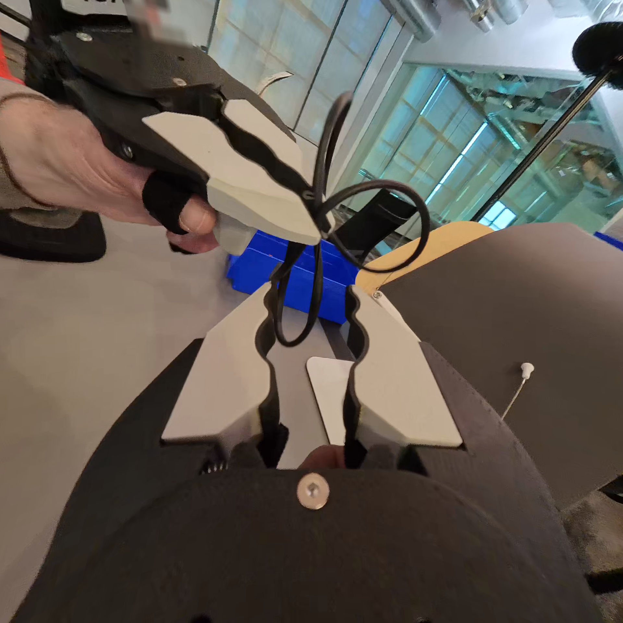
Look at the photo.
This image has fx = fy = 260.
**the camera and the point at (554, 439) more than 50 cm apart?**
no

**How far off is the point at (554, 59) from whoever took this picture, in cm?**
237.5 cm

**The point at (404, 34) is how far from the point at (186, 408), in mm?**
5975 mm

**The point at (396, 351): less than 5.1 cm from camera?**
no

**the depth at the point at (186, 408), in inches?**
2.7 in

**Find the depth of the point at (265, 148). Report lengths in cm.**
13.9 cm

